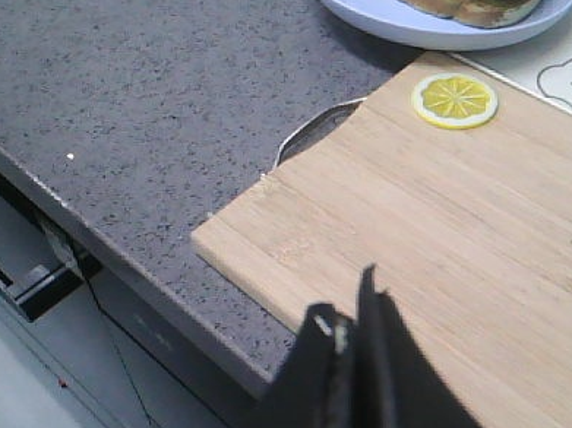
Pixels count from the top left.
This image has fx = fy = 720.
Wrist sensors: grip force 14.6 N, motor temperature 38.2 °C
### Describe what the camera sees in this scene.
A light wooden board lies on a dark speckled countertop, with a yellow lemon slice near its far corner. Part of a pale blue dish holding some food shows at the top, and a curved metal object is partly hidden beside the board. The dark, blurry tips of the gripper are at the bottom.

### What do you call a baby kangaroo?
A joey

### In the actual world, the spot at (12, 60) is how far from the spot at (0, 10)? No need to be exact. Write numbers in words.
seven centimetres

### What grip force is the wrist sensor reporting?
14.6 N

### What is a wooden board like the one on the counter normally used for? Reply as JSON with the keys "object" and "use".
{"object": "wooden board", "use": "cutting and preparing food"}

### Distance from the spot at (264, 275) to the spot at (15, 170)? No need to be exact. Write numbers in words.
twenty-one centimetres

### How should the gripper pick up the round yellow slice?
Grip it gently by opposite edges so it isn't squashed or bent.

